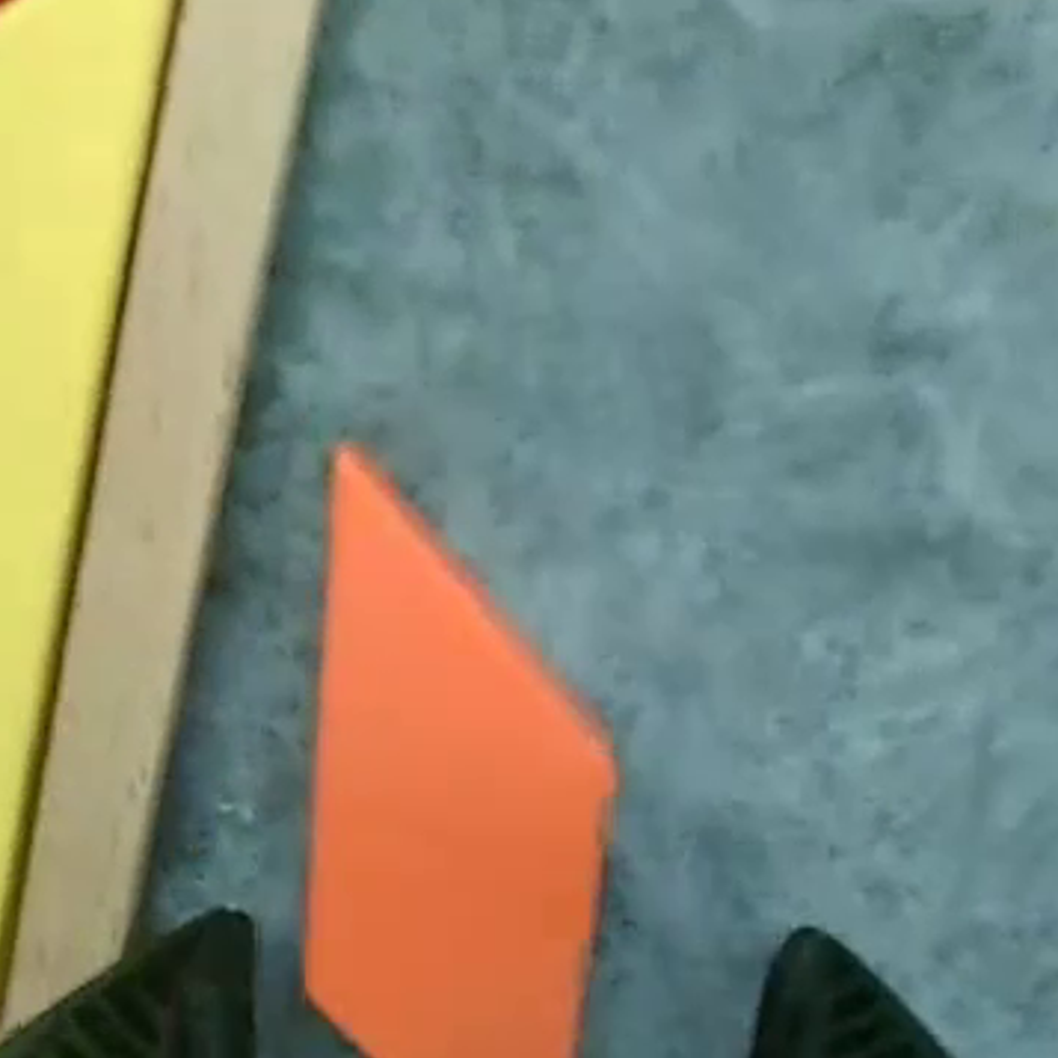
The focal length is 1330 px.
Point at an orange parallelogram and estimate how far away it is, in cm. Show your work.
Location: (454, 852)
Edge pixels: (313, 826), (609, 843)
Apparent size = sqrt((609 - 313)^2 + (843 - 826)^2) = 296 px
True size: about 2.5 cm
Depth = focal length * true size / apparent size = 1330 * 2.5 / 296 = 11.2 cm
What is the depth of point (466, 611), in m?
0.106
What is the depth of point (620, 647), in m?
0.115
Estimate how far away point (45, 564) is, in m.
0.106
